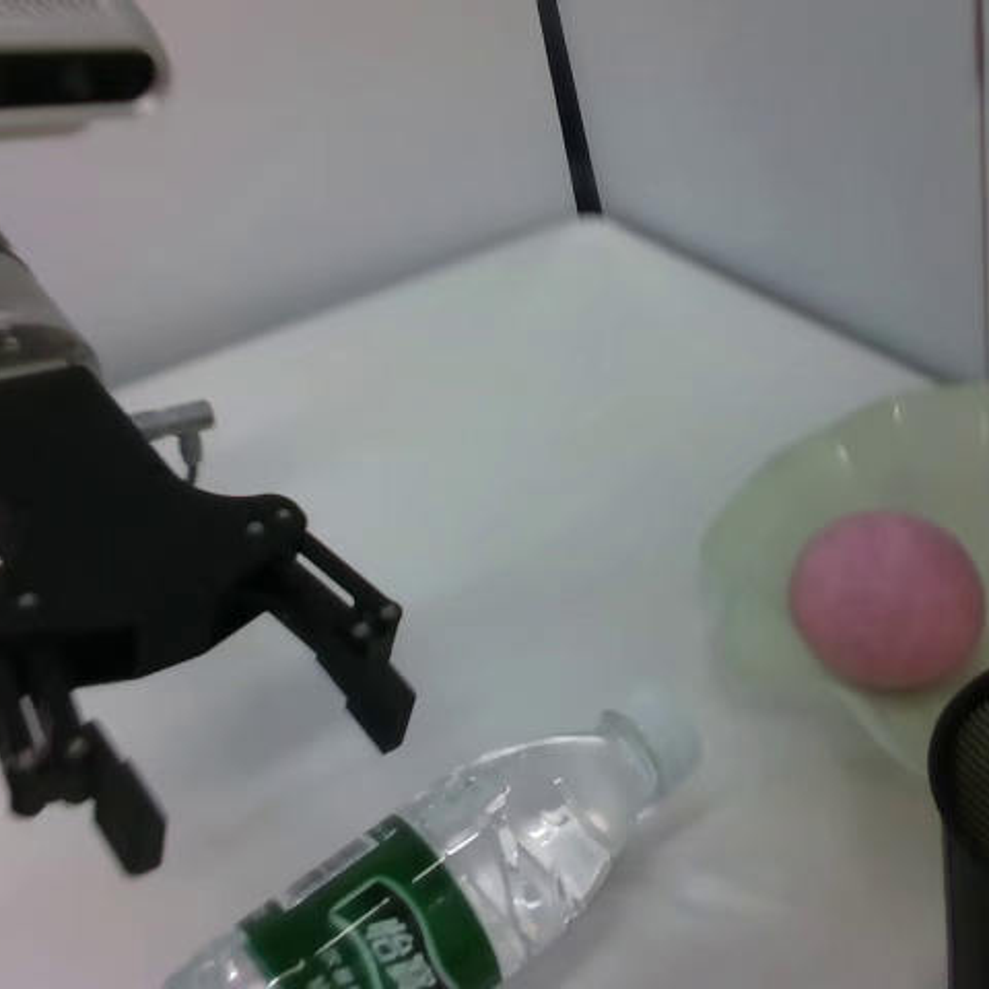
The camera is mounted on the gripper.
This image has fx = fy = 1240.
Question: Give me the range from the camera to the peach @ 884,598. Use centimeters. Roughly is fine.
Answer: 42 cm, roughly.

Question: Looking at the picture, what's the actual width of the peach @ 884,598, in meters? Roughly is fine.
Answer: Roughly 0.07 m.

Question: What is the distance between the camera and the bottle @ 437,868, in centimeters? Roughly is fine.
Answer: It's roughly 36 cm from the lens.

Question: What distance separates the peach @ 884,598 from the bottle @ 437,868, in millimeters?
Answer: It comes to 173 mm.

